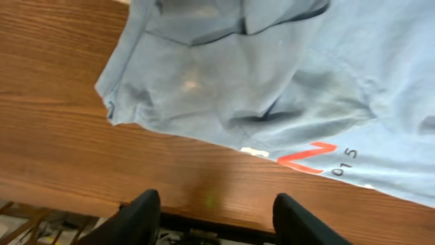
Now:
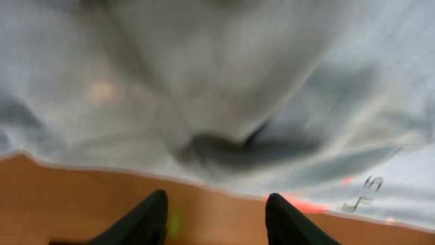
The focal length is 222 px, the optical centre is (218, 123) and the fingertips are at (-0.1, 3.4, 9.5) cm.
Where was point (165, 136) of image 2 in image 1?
[219, 113]
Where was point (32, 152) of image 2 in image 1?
[142, 123]
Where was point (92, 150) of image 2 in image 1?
[175, 121]
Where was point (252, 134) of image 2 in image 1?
[268, 110]
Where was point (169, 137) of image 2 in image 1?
[221, 113]
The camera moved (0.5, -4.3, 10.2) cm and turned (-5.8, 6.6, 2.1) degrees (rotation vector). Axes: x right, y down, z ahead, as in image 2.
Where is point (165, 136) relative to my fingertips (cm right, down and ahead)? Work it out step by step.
Same point in image 1: (219, 113)
Lens distortion: small
With the camera's turn undone = (219, 113) rotated by (5.8, -6.6, -2.1) degrees = (192, 91)
Shift in y = 91 - 136 = -45 px
Pixels from centre = 91 - 123 = -32 px
Depth = (focal length × move down - pixels from centre × move ahead) / shift = (222 × (-4.3) - (-32) × 10.2) / (-45) = (-954.6 - (-326.4)) / (-45) = -628.2 / (-45) = 14.0 cm
Right of the camera = (x - centre x) × depth / focal length = (165 - 218) × 14.0 / 222 = -3.3 cm
Down from the camera = (y - centre y) × depth / focal length = (136 - 123) × 14.0 / 222 = 0.8 cm
From the fingertips = (right, down, depth) - fingertips = (-3.3, 0.8, 14.0) - (-0.1, 3.4, 9.5) = (-3.2, -2.6, 4.5) cm
Would closing now pinch that exact spot? no
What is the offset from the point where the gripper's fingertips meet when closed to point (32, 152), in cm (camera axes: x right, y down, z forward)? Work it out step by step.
Same point in image 1: (142, 123)
Lens distortion: small
With the camera's turn undone = (142, 123) rotated by (5.8, -6.6, -2.1) degrees = (111, 103)
Shift in x = 111 - 32 = 79 px
Pixels from centre = 111 - 218 = -107 px
Depth = (focal length × move right - pixels from centre × move ahead) / shift = (222 × 0.5 - (-107) × 10.2) / 79 = (111 - (-1091.4)) / 79 = 1202.4 / 79 = 15.2 cm
Right of the camera ≈ -12.9 cm
Down from the camera ≈ 2.1 cm
From the fingertips = (right, down, depth) - fingertips = (-12.9, 2.1, 15.2) - (-0.1, 3.4, 9.5) = (-12.8, -1.3, 5.7) cm
Would closing now pinch that exact spot? no
